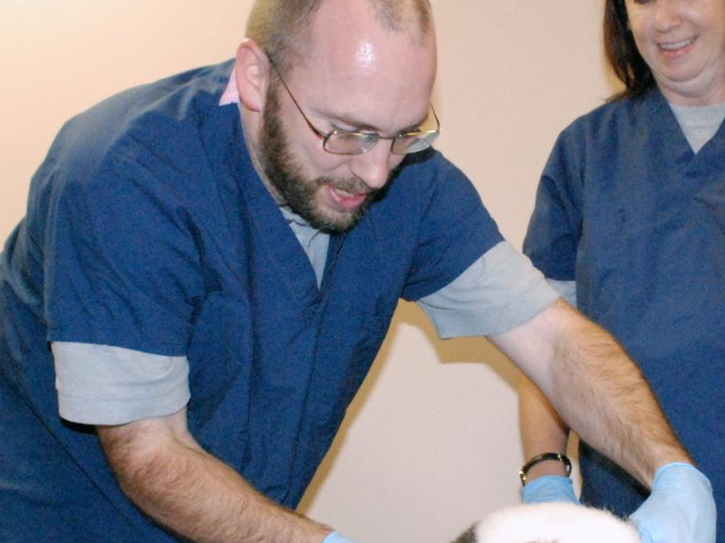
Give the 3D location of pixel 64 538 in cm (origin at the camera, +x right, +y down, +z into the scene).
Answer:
(-39, 35, 138)

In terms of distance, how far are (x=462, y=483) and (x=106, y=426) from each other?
3.82 feet

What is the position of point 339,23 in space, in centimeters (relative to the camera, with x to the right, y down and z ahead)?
(-3, -29, 121)

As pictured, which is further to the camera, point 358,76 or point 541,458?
point 541,458

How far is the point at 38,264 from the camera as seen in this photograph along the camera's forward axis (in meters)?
1.36

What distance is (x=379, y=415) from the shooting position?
224 cm

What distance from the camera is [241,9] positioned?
7.33 ft

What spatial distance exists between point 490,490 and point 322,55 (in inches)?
50.2

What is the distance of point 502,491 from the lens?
87.0 inches

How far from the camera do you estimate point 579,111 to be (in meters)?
2.21

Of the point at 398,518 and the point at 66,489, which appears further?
the point at 398,518

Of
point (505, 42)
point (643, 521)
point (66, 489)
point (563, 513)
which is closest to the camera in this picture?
point (563, 513)

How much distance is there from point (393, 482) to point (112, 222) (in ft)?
3.87

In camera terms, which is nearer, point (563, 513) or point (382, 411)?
point (563, 513)

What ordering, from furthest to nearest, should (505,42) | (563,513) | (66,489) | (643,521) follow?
(505,42)
(66,489)
(643,521)
(563,513)

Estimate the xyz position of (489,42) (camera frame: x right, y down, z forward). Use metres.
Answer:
(0.27, -0.49, 2.20)

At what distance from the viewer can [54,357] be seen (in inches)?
49.1

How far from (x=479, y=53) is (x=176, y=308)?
118cm

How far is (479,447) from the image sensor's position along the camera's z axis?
2.22 m

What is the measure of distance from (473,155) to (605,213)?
626 mm

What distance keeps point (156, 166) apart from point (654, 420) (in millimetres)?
713

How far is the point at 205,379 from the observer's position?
1.34 m

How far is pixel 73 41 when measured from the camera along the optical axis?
227 cm
